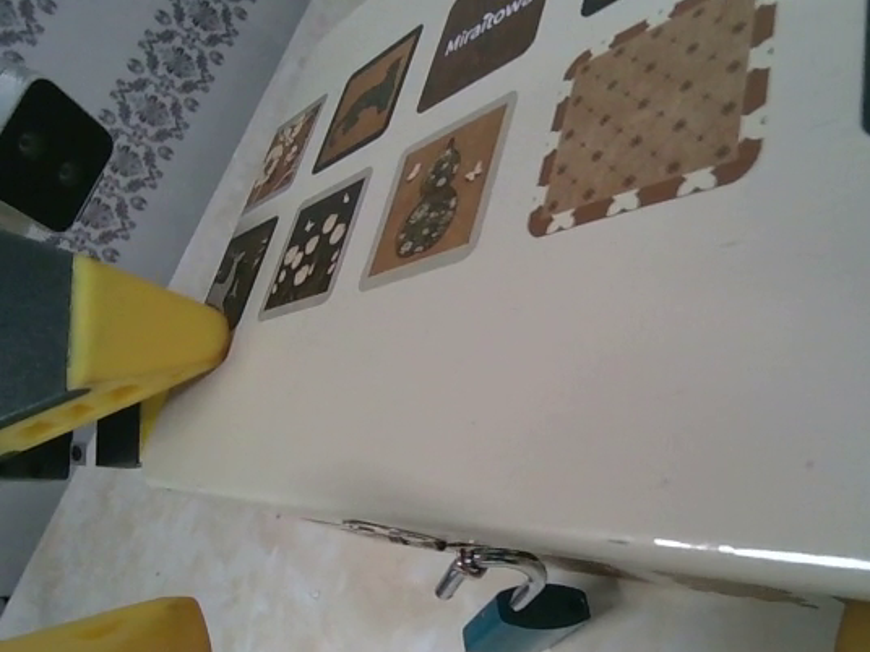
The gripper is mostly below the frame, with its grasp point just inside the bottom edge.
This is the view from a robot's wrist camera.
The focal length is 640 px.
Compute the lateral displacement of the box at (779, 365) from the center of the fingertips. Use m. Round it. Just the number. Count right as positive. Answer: 0.03
